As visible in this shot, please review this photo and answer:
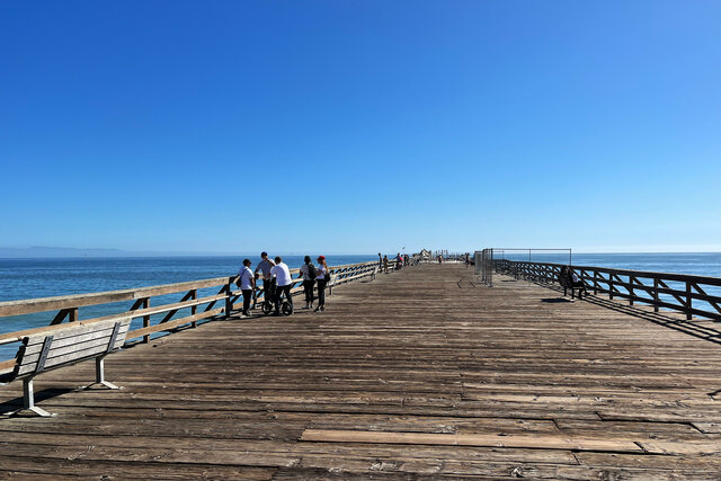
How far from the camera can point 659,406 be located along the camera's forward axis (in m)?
4.59

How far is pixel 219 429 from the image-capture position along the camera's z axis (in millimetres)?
4031

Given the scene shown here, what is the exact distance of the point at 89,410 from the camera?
4.57m

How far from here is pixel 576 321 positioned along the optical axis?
34.1 feet

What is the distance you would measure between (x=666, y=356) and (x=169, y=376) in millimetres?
7541

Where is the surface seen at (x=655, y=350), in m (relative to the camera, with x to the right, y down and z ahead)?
(4.96, 1.86, 7.28)

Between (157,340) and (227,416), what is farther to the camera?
(157,340)

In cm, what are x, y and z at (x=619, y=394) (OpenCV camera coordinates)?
(298, 178, 498)

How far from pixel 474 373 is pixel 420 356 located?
3.88 feet

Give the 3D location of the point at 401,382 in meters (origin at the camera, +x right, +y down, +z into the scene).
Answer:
(0.52, 1.81, 5.49)

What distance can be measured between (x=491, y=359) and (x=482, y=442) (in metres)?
3.10

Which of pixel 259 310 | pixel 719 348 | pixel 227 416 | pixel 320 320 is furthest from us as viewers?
pixel 259 310

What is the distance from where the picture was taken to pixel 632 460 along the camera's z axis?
3381 millimetres

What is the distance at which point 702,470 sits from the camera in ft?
10.6

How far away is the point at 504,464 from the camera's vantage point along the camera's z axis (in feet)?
10.9

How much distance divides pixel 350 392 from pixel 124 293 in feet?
15.4

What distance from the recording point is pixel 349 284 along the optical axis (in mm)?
24422

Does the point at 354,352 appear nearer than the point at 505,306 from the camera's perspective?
Yes

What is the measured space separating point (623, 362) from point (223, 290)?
9.34 m

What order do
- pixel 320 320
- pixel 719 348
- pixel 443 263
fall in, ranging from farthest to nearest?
pixel 443 263, pixel 320 320, pixel 719 348

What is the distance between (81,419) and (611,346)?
26.0 feet

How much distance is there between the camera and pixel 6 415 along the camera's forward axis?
444 cm

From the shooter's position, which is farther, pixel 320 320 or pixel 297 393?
pixel 320 320
